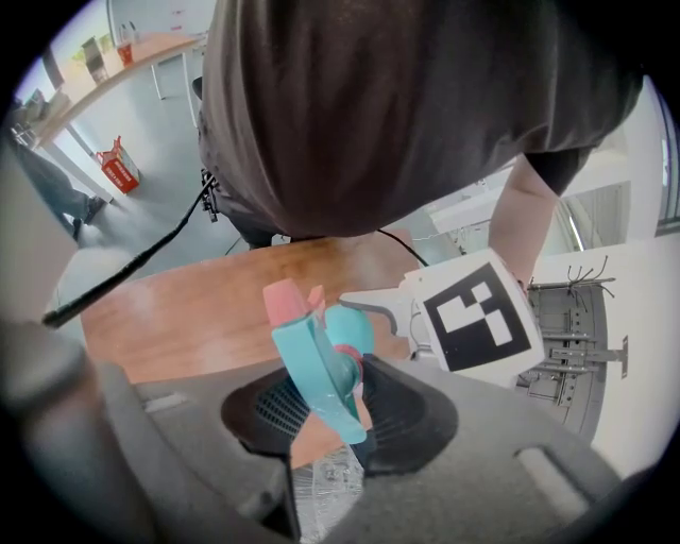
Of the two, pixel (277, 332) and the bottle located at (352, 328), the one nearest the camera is pixel (277, 332).
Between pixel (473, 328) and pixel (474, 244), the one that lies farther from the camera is pixel (474, 244).
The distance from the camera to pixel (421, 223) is 69 inches.
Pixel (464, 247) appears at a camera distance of 87 inches.
